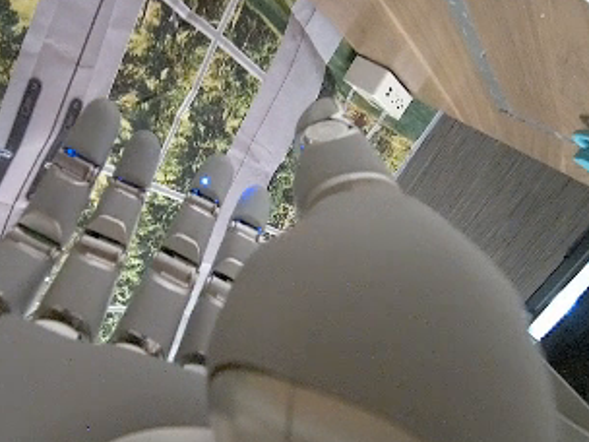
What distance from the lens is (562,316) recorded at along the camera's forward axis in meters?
1.767

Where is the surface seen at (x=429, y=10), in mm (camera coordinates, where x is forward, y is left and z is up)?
(453, -118, 180)

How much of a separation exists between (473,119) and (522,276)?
4.389ft

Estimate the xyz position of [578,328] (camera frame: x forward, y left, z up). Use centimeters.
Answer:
(169.4, -90.9, -33.8)

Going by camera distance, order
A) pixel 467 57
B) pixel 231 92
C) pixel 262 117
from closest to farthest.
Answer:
pixel 467 57 → pixel 231 92 → pixel 262 117

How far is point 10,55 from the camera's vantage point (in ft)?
1.219

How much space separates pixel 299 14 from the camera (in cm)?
66.1

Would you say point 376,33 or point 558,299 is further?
point 558,299

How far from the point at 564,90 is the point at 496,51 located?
0.066 m

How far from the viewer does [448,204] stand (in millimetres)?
2052

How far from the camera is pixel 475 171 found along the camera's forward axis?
201.5 cm

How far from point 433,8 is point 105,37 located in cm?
32.0

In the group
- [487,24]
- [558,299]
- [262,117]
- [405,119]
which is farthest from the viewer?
[558,299]

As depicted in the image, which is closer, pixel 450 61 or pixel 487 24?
pixel 487 24

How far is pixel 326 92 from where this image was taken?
2.664ft

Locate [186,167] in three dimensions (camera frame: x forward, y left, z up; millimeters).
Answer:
(610, 158, 72)

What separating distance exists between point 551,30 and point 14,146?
47.3cm

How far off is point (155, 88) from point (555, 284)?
1810 mm

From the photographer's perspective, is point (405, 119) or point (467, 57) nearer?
point (467, 57)

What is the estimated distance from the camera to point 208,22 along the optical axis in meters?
0.532

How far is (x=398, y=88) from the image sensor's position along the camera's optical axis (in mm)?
851

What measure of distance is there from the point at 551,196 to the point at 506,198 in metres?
0.137

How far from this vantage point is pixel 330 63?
78.4cm
